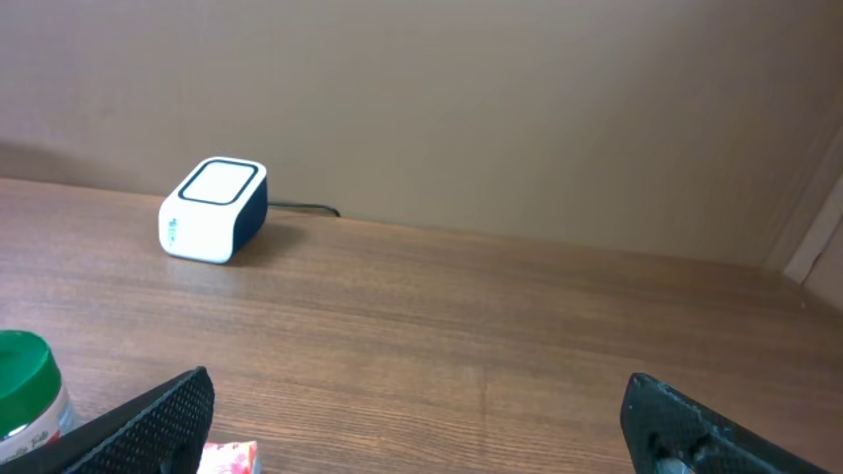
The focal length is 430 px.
Operator: My fingers vs the green bottle cap at x=30, y=375: how far apart, left to right?
Robot: left 19.5 centimetres
Operator: Left or right: which way must the jaws travel to line up with the container at x=36, y=408?
Robot: left
Operator: camera to the container at x=36, y=408 distance pls
Robot: 21.5 centimetres
Operator: How far in the gripper's pointing direction does the green bottle cap at x=30, y=375 lie beyond the fingertips?
Robot: 9.1 centimetres
Operator: Relative to the claw's center line in the wrist camera, how far up or down is the container at x=36, y=408?
Robot: down 9.8 centimetres
